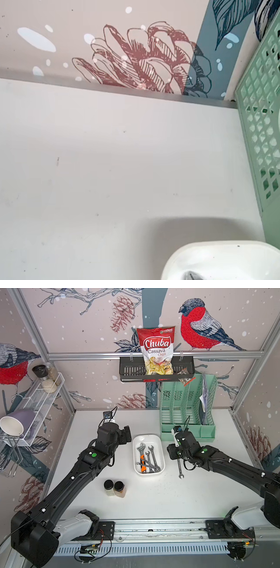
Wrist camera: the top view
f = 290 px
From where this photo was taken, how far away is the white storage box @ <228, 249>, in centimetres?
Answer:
About 34.1 centimetres from the camera.
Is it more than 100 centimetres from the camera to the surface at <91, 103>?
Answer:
nope
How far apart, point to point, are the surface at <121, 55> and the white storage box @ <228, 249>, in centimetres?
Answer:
It's about 36.4 centimetres.
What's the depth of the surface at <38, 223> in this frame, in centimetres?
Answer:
38.1 centimetres or so.
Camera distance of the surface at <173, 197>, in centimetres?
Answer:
About 43.3 centimetres.
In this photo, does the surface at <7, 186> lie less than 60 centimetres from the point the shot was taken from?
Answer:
yep
